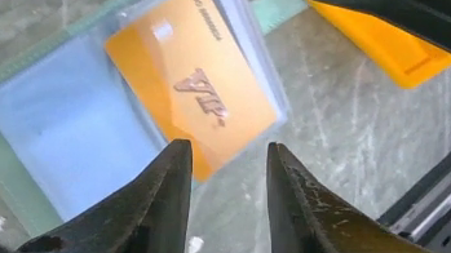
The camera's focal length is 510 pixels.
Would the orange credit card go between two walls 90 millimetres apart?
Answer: Yep.
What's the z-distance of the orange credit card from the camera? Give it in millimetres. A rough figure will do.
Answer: 234 millimetres.
